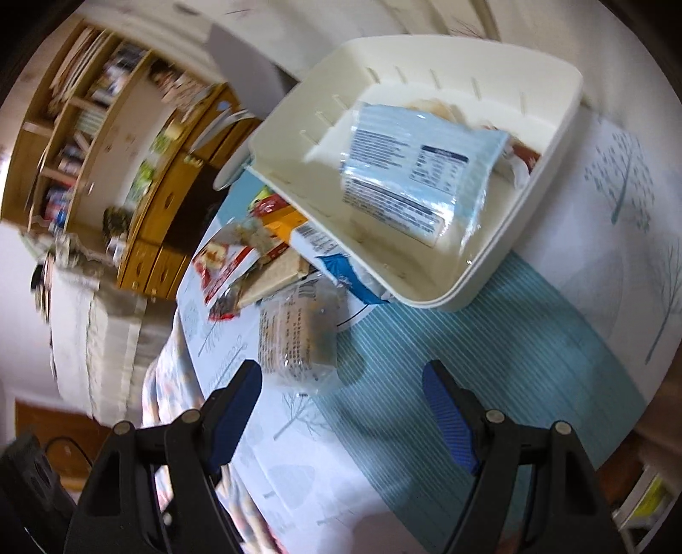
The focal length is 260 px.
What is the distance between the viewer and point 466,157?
142 millimetres

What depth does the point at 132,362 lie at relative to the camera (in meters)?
1.24

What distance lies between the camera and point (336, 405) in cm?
23.0

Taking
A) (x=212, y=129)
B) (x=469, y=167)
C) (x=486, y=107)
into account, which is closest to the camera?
(x=469, y=167)

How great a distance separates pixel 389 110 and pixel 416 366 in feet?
0.70

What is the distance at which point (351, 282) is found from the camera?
197 mm

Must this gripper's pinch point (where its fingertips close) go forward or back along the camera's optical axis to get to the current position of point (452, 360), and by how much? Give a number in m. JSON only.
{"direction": "forward", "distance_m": 0.053}

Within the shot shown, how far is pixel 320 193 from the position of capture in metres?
0.30

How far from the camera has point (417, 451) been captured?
0.585 ft

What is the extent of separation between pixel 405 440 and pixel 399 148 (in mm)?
236

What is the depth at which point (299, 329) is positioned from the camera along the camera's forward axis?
0.729ft

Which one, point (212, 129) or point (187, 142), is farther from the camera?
point (187, 142)

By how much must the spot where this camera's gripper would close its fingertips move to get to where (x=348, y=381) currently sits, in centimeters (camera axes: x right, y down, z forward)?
(0.5, 4.4, 10.0)

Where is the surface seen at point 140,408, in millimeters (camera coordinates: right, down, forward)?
(-1638, 928, 1492)

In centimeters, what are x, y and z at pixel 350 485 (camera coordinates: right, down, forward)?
(0.8, 18.4, 20.1)

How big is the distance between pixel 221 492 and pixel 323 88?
88.3 centimetres

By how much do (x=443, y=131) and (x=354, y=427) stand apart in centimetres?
25.4

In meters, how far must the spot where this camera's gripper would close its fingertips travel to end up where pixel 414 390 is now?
0.10

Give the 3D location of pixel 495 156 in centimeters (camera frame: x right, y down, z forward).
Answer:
(9.9, -8.9, 13.0)

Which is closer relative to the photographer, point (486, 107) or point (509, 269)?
point (509, 269)

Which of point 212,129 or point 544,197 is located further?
point 212,129

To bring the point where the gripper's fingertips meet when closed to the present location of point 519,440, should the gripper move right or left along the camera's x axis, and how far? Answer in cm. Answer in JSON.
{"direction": "right", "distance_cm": 5.5}

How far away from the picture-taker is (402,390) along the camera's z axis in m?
0.20

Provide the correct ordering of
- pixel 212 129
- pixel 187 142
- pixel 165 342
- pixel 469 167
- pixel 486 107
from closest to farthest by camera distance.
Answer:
pixel 469 167, pixel 486 107, pixel 212 129, pixel 187 142, pixel 165 342

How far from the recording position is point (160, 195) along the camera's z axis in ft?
3.05

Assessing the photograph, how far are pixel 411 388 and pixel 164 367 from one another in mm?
951

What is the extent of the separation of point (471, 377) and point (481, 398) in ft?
0.06
